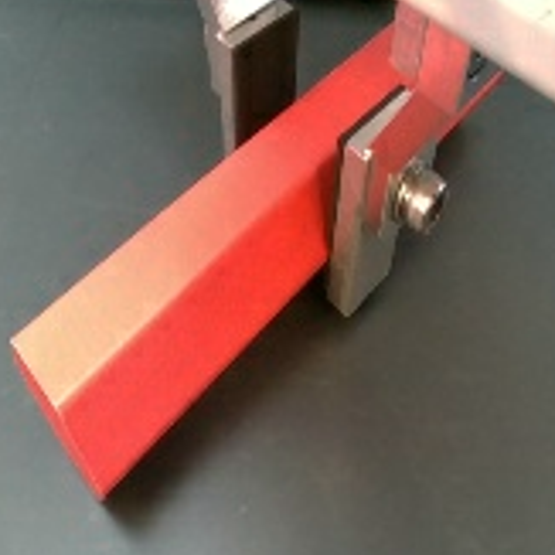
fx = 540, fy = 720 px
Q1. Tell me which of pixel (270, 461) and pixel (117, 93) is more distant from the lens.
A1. pixel (117, 93)

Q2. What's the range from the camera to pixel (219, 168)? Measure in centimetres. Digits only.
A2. 13.2

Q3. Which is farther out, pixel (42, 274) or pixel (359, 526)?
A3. pixel (42, 274)

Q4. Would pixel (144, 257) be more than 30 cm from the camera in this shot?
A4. No.

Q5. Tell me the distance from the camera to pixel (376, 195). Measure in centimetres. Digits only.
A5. 12.4

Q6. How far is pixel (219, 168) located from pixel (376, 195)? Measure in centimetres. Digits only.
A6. 3.8

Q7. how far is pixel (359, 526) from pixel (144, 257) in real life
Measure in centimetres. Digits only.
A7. 6.5

